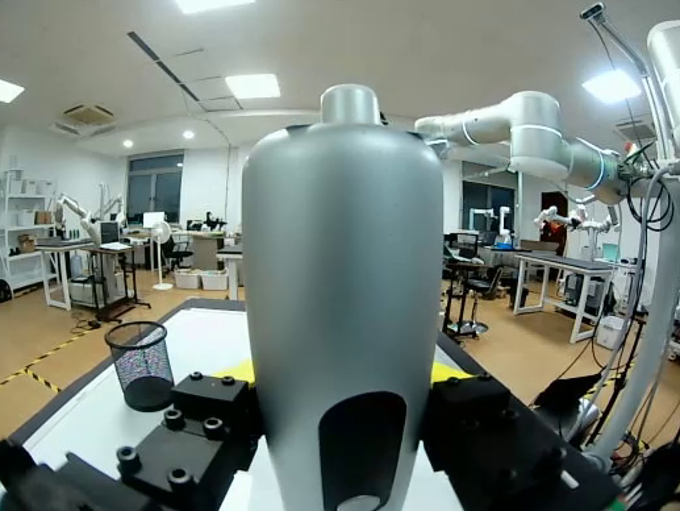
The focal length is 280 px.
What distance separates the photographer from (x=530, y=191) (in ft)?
15.988

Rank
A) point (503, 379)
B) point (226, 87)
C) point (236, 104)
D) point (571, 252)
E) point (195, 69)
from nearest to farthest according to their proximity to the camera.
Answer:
point (503, 379) < point (195, 69) < point (226, 87) < point (236, 104) < point (571, 252)

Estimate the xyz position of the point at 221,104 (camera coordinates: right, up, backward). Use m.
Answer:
(-1.648, 2.089, -3.205)

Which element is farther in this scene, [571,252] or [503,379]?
[571,252]

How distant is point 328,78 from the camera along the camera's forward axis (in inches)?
106.55

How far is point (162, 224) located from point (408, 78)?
3808mm

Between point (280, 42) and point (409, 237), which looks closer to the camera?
point (409, 237)

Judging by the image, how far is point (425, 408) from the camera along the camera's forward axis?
7.9 centimetres

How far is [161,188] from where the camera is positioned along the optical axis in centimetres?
500.6

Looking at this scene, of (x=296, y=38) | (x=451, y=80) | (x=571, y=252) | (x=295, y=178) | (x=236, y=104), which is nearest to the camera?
(x=295, y=178)

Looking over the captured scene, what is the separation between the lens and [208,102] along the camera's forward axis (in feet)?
9.992

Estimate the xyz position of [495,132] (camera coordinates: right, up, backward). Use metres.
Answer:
(0.374, 0.299, -0.550)

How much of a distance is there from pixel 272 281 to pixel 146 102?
4155mm

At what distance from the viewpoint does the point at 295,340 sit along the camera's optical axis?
0.218 feet

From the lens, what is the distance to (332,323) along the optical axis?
0.211ft

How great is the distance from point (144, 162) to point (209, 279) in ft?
12.334

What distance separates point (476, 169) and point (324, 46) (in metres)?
4.081

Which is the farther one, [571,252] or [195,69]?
[571,252]

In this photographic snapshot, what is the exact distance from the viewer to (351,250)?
0.206 ft

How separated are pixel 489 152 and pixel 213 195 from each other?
5.464 metres

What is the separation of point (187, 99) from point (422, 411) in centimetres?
402.2

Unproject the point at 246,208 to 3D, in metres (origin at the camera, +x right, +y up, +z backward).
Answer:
(-0.026, 0.013, -0.074)

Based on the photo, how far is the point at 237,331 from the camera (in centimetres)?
54.7
